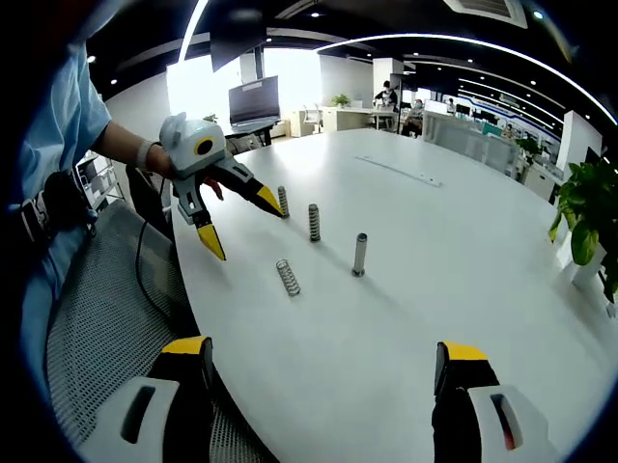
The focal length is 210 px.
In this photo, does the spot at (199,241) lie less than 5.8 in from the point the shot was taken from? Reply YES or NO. NO
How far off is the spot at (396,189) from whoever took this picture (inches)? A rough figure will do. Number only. 17
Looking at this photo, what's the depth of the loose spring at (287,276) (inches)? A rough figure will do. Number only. 10
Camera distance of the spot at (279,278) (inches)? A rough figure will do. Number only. 10
